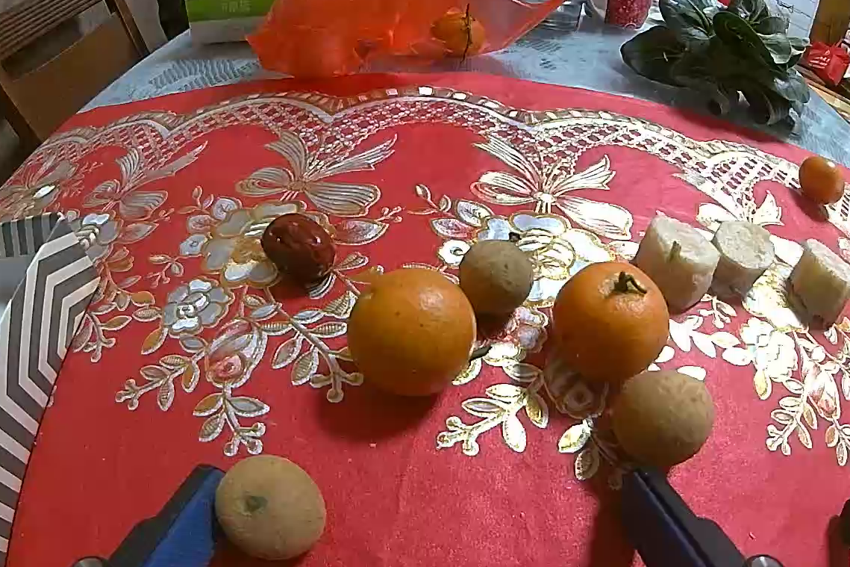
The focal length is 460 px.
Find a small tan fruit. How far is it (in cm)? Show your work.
Position in the image: (495, 273)
Endpoints: (496, 240), (496, 314)
Size in the image = 314 - 240 = 74 px
True size ≈ 2.3 cm
Distance = focal length * true size / size in the image = 460 * 2.3 / 74 = 14.3 cm
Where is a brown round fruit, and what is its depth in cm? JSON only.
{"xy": [271, 509], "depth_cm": 9.0}
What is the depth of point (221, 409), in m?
0.127
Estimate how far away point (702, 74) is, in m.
0.262
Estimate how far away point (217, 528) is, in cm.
9.9
